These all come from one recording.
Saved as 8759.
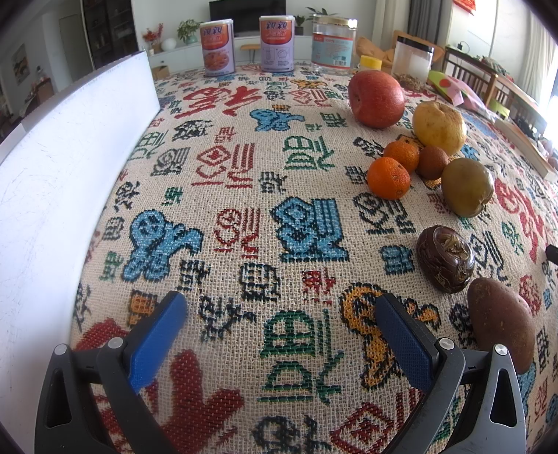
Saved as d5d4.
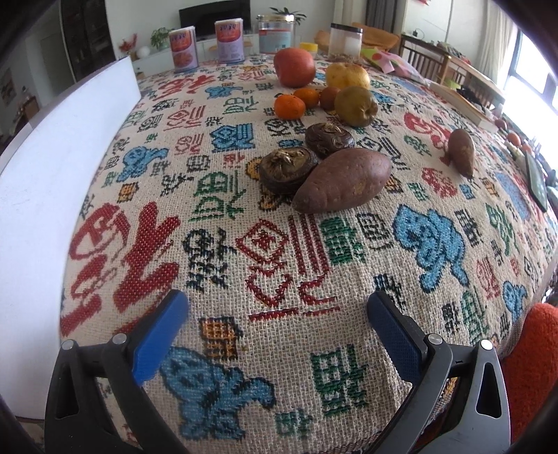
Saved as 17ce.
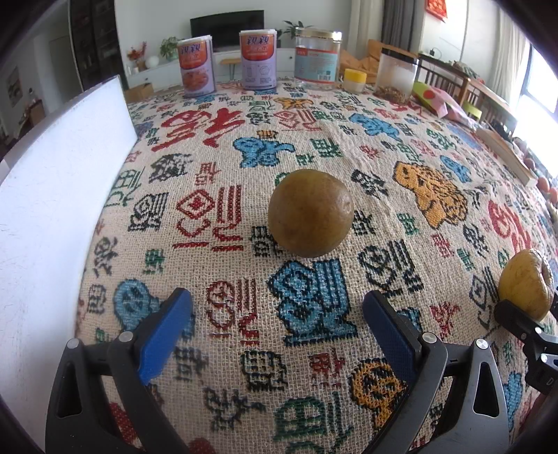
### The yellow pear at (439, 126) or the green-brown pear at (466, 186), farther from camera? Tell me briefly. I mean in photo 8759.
The yellow pear.

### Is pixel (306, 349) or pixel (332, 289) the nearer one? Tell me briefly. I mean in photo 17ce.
Pixel (306, 349), it seems.

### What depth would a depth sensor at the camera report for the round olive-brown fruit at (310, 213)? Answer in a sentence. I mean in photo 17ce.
It's about 10.2 cm away.

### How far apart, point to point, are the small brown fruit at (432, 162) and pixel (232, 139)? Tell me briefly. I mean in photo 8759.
About 18.6 cm apart.

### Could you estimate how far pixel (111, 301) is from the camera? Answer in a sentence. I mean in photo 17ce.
I'd estimate 10.7 cm.

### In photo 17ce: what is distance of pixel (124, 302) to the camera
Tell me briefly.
Close to 10.8 cm.

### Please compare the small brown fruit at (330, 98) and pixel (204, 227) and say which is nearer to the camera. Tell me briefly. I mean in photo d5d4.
Looks like pixel (204, 227).

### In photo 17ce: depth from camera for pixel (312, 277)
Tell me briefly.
About 12.3 cm.

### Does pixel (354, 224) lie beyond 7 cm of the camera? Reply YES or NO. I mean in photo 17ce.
YES

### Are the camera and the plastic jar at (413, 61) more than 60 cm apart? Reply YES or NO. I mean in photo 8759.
NO

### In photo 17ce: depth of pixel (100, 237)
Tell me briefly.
13.7 cm.

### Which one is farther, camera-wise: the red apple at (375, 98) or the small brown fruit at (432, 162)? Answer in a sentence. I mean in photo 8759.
The red apple is the farther one.

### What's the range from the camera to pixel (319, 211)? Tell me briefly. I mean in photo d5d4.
Depth: 12.5 cm.

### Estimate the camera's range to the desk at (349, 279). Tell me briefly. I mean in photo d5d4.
11.7 cm or so.

